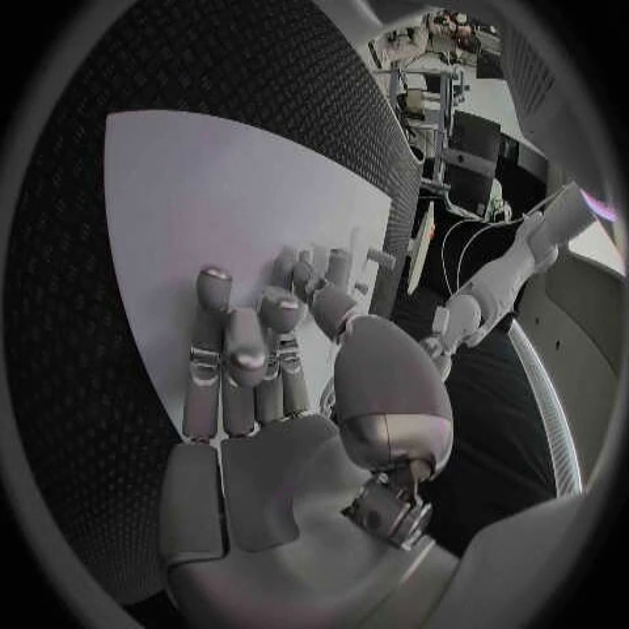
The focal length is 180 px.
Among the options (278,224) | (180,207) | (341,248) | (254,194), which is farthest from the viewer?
(341,248)

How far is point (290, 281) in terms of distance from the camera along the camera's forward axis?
13.9cm

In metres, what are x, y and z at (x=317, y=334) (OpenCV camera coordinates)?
(0.011, 0.022, 0.231)

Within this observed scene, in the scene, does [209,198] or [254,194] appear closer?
[209,198]

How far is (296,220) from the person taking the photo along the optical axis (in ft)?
0.449

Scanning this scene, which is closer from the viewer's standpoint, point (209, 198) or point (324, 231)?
point (209, 198)

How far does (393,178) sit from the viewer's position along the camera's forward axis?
29.1 cm

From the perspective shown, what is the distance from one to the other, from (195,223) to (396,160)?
1.217ft

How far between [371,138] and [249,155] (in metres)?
0.195

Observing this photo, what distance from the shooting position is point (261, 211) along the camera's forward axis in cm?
11.0

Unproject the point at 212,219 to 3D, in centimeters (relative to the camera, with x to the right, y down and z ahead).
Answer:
(-5.5, -4.3, 8.6)

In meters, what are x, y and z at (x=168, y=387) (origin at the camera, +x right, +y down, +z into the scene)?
(-0.092, 0.039, 0.090)

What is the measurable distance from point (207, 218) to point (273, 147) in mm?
59

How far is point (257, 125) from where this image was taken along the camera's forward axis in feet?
0.275

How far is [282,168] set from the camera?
0.109m

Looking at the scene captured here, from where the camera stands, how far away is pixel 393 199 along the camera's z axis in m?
0.323

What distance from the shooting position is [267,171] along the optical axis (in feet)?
0.335

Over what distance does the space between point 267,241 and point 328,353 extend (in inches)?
7.60

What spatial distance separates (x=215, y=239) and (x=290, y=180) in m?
0.066

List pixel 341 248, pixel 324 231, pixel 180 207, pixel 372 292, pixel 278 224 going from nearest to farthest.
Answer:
pixel 180 207 < pixel 278 224 < pixel 324 231 < pixel 341 248 < pixel 372 292

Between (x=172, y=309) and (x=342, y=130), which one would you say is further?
(x=342, y=130)

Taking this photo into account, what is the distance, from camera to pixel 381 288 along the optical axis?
17.78 inches

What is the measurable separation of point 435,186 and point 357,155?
114.6 cm
